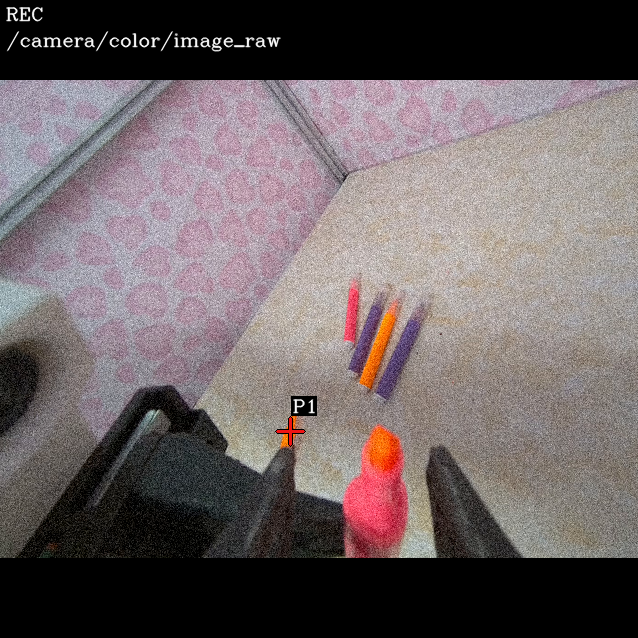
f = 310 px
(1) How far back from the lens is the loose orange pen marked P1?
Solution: 0.398 m.
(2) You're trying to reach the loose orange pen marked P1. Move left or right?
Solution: Left.
